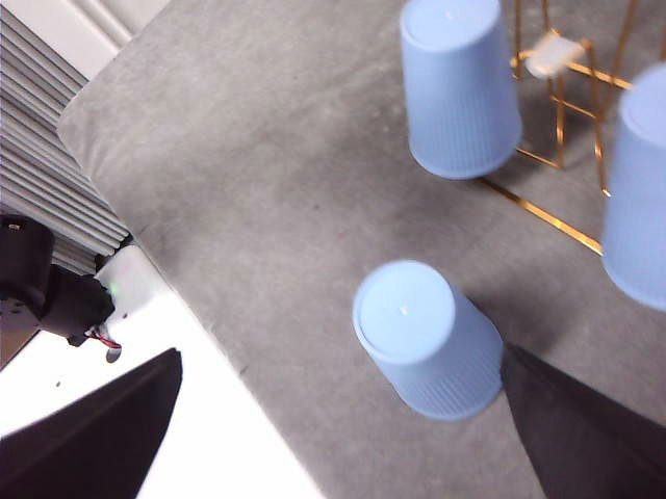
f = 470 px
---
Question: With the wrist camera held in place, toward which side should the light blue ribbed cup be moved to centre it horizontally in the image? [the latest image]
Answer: left

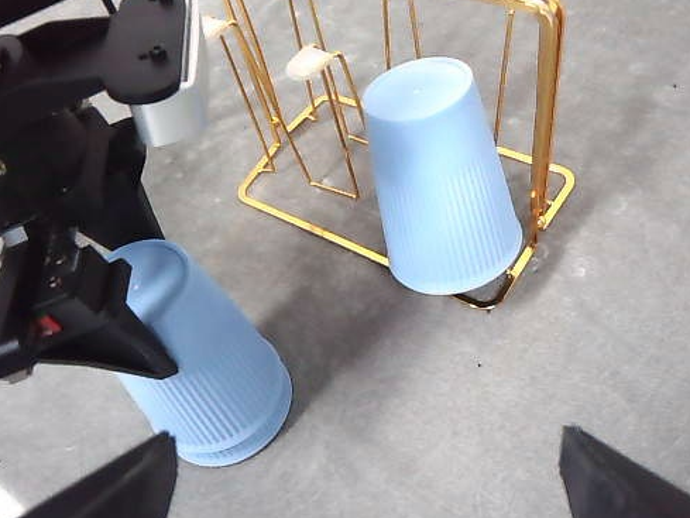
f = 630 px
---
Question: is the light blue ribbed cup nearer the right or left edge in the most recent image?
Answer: right

